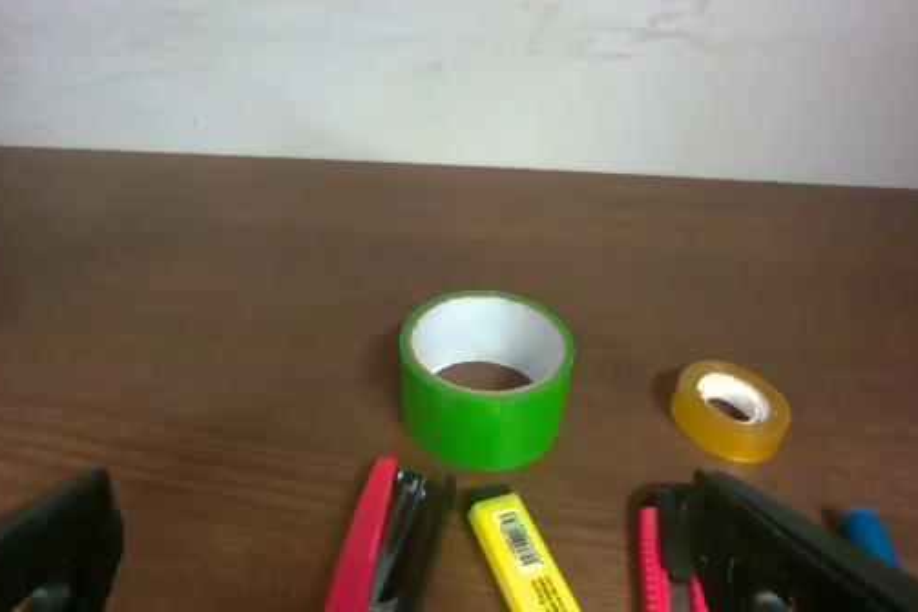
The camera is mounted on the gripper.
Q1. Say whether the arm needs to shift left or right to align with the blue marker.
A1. right

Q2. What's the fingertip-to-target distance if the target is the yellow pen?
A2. 0.168 m

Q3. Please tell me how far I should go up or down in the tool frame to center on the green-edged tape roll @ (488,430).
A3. down: 0.109 m

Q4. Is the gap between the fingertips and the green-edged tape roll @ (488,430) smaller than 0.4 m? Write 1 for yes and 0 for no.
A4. 1

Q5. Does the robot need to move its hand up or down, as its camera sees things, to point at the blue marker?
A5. down

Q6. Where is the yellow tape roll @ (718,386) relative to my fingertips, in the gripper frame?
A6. right: 0.170 m, down: 0.116 m, forward: 0.201 m

